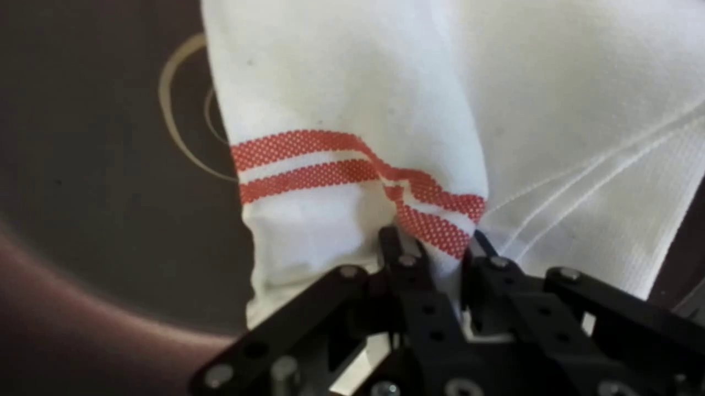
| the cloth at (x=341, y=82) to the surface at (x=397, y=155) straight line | 3.3cm. |
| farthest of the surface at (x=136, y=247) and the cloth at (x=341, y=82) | The surface at (x=136, y=247). |
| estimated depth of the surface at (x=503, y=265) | 12.8cm. |
